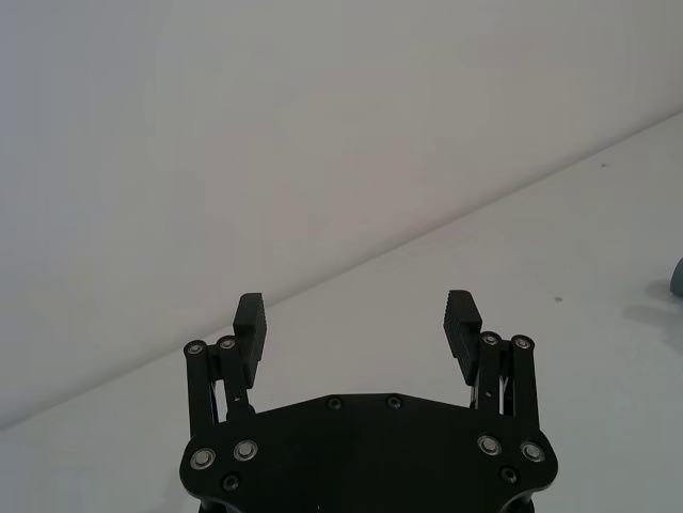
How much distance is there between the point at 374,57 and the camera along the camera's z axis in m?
0.402

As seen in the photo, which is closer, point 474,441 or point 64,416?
point 474,441

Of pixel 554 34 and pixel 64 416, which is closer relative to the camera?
pixel 64 416

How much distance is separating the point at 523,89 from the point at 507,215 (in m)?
0.146

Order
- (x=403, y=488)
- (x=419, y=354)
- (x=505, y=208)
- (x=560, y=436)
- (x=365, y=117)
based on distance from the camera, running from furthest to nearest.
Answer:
(x=505, y=208) > (x=365, y=117) > (x=419, y=354) > (x=560, y=436) > (x=403, y=488)

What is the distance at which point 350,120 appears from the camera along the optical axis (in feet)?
1.393

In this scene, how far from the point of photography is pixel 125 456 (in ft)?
1.023

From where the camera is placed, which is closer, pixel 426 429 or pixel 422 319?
pixel 426 429

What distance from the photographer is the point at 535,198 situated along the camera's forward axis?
539mm

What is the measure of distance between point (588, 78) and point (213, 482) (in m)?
0.596

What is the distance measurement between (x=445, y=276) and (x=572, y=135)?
0.291 metres

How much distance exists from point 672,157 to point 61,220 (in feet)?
2.357

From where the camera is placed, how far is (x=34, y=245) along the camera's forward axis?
36.6 centimetres

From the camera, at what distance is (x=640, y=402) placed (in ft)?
0.896

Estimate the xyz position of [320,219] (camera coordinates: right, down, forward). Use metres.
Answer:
(-0.022, -0.042, 0.466)

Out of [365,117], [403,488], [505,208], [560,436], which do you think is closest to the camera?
[403,488]

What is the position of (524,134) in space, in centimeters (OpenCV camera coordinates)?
(22.6, -15.2, 51.3)

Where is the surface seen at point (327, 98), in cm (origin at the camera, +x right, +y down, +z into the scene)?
(-1.3, -15.4, 40.6)

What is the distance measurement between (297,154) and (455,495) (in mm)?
370

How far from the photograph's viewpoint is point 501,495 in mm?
94

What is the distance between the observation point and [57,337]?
401 millimetres

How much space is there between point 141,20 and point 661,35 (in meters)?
0.597

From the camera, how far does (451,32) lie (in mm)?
415
